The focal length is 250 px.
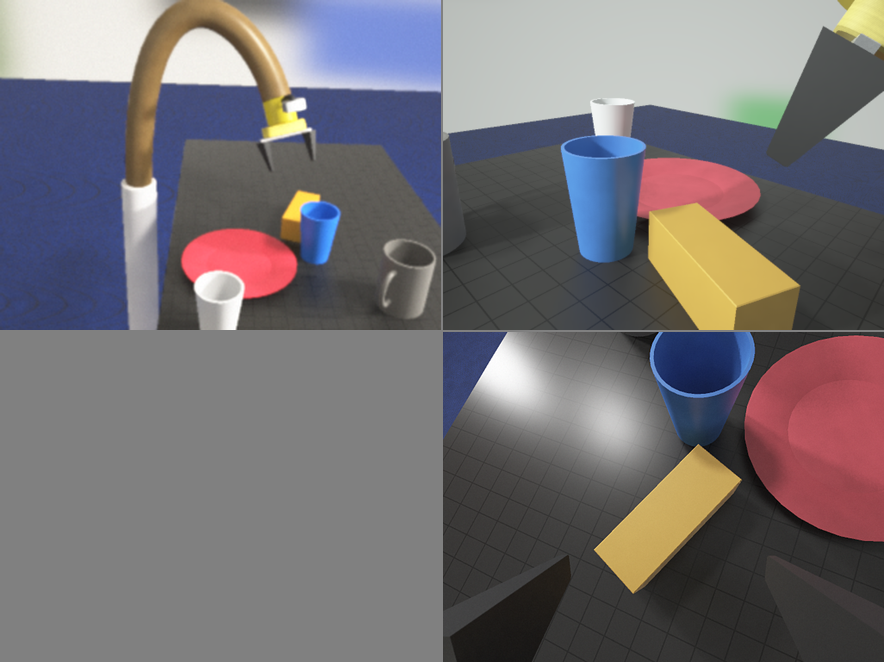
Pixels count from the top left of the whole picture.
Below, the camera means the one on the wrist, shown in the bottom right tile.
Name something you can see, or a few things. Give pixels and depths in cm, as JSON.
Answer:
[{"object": "cup", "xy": [701, 374], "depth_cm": 25.9}, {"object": "plate", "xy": [824, 434], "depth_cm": 27.6}, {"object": "block", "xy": [667, 518], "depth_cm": 22.5}]

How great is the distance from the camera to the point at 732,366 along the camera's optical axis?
0.23m

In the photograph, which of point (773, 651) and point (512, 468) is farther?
point (512, 468)

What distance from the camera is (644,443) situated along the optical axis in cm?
30.6

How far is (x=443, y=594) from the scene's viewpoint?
29.3 cm

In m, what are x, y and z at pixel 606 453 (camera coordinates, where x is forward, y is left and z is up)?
(0.309, 0.071, 0.054)

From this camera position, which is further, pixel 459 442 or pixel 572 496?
pixel 459 442

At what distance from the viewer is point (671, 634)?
0.25 metres

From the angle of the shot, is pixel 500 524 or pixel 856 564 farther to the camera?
pixel 500 524

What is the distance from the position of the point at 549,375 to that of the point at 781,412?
0.31m

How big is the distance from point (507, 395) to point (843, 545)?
460 millimetres

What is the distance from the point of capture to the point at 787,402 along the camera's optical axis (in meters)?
0.29

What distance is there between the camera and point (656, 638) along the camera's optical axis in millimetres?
254

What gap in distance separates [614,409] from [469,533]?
24.0 centimetres

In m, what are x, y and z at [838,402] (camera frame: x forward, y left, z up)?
(0.282, -0.201, 0.108)

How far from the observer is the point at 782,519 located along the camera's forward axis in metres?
0.27

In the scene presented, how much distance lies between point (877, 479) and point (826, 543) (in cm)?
8.7

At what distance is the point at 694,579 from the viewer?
10.33 inches
